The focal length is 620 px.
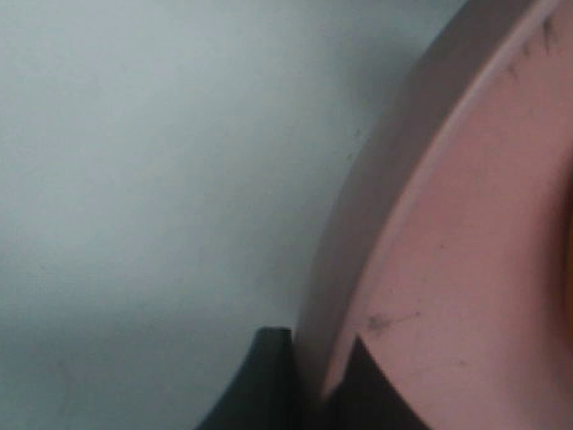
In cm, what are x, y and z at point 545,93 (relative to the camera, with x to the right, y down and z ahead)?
(4.8, -2.3, 11.4)

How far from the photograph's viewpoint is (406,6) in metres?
0.244

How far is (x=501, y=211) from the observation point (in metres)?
0.122

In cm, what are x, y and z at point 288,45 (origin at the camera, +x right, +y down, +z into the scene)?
(0.1, -6.0, 21.9)

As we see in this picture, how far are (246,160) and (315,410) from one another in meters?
0.136

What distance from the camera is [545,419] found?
0.461 feet

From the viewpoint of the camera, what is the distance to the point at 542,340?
0.137 m

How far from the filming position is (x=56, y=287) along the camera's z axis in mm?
193

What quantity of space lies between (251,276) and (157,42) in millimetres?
90

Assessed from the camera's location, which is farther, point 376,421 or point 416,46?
point 416,46

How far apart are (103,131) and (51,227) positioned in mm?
33

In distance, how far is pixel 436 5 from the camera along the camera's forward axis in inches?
9.93

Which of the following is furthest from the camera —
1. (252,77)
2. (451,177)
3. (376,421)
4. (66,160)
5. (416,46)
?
(416,46)

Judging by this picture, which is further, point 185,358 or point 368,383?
point 185,358

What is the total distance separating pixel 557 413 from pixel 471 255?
5.1 centimetres

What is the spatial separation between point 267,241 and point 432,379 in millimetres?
118

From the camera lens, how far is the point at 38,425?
0.201 metres

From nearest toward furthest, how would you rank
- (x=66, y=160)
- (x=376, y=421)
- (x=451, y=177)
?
(x=376, y=421) < (x=451, y=177) < (x=66, y=160)

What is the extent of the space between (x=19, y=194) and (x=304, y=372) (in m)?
0.120

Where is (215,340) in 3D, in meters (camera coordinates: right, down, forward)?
(-0.026, 0.047, 0.231)

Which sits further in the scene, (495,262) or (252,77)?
(252,77)

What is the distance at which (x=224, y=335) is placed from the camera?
232 mm

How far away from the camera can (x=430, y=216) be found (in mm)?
112
